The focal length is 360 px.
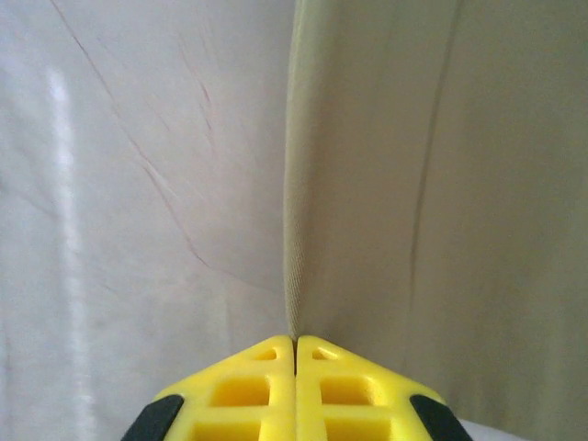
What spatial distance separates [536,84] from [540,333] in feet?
0.440

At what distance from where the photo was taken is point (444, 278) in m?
0.181

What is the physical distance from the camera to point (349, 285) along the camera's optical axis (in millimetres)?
170

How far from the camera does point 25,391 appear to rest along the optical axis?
0.468 ft

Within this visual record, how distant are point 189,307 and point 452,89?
171mm

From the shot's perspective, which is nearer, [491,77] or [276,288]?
[276,288]

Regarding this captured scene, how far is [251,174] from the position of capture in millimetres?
166

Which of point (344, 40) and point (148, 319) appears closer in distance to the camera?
point (148, 319)

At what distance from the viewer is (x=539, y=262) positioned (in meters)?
0.192

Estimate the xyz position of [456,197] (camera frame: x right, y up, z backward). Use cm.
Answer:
(8.6, 1.2, -18.5)

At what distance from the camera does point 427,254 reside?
179mm

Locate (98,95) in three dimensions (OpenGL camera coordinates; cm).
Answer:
(-8.3, 5.5, -15.6)

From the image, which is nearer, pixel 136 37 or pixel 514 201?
pixel 136 37

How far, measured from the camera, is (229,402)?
72mm

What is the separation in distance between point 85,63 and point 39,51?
0.061 feet

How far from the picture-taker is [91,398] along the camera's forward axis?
0.481ft

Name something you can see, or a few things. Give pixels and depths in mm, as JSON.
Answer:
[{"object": "olive-brown skirt", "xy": [441, 184], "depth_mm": 183}]

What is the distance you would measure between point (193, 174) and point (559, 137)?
196mm
